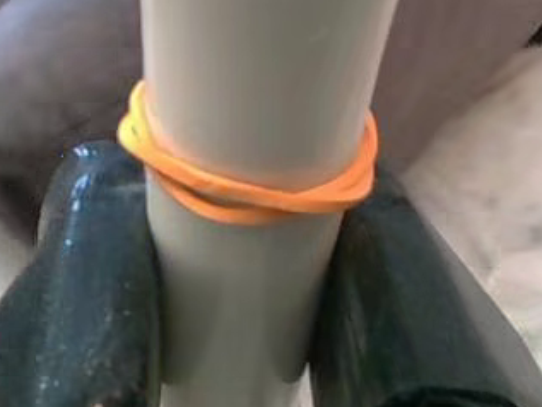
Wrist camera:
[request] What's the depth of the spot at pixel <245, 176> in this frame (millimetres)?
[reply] Approx. 63 mm.
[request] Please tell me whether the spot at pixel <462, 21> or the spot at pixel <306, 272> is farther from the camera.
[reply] The spot at pixel <462, 21>.
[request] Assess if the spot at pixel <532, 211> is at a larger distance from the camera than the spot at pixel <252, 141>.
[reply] Yes.
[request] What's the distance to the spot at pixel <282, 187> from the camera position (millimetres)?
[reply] Approx. 65 mm.
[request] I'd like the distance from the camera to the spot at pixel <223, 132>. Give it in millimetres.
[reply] Approx. 61 mm.
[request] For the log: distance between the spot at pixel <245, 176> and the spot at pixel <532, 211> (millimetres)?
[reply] Approx. 968 mm.
